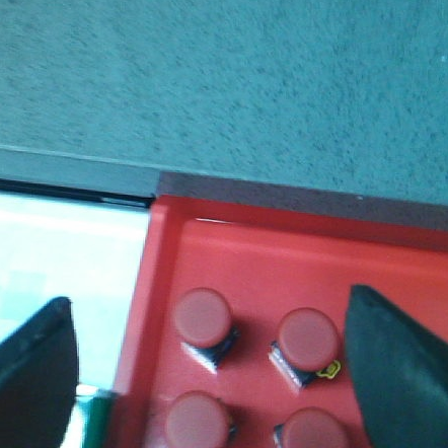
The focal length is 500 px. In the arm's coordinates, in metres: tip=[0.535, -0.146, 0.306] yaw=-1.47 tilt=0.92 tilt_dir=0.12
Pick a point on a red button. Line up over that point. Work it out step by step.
Red button: pixel (199, 418)
Going straight down, the gripper lands at: (229, 434)
Gap right in the image ~ -0.017 m
Gap up in the image ~ 0.009 m
Image right, in the arm's axes = (cos(yaw), sin(yaw)) = (cos(-1.47), sin(-1.47)) = (0.101, -0.995)
Image up, in the arm's axes = (-sin(yaw), cos(yaw)) = (0.995, 0.101)
Move = gap right * image right + gap up * image up = -0.017 * (0.101, -0.995) + 0.009 * (0.995, 0.101) = (0.007, 0.018) m
Goal = tip + move = (0.535, -0.146) + (0.007, 0.018) = (0.542, -0.128) m
Length of the move = sqrt(0.007**2 + 0.018**2) = 0.019 m
Lined up already (within 0.02 m)? 0.019 < 0.02, so yes
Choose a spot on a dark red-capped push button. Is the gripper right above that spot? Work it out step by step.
Dark red-capped push button: pixel (311, 428)
Going straight down, the gripper lands at: (229, 434)
Gap right in the image ~ 0.047 m
Gap up in the image ~ 0.003 m
Image right, in the arm's axes = (cos(yaw), sin(yaw)) = (cos(-1.47), sin(-1.47)) = (0.101, -0.995)
Image up, in the arm's axes = (-sin(yaw), cos(yaw)) = (0.995, 0.101)
Move = gap right * image right + gap up * image up = 0.047 * (0.101, -0.995) + 0.003 * (0.995, 0.101) = (0.008, -0.046) m
Goal = tip + move = (0.535, -0.146) + (0.008, -0.046) = (0.543, -0.192) m
Length of the move = sqrt(0.008**2 + (-0.046)**2) = 0.047 m
Lined up (within 0.02 m)? 0.047 >= 0.02, so no
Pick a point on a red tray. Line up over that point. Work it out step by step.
Red tray: pixel (273, 260)
Going straight down, the gripper lands at: (229, 434)
Gap right in the image ~ 0.041 m
Gap up in the image ~ 0.136 m
Image right, in the arm's axes = (cos(yaw), sin(yaw)) = (cos(-1.47), sin(-1.47)) = (0.101, -0.995)
Image up, in the arm's axes = (-sin(yaw), cos(yaw)) = (0.995, 0.101)
Move = gap right * image right + gap up * image up = 0.041 * (0.101, -0.995) + 0.136 * (0.995, 0.101) = (0.139, -0.027) m
Goal = tip + move = (0.535, -0.146) + (0.139, -0.027) = (0.674, -0.173) m
Length of the move = sqrt(0.139**2 + (-0.027)**2) = 0.142 m
Lined up already (within 0.02 m)? 0.142 >= 0.02, so no
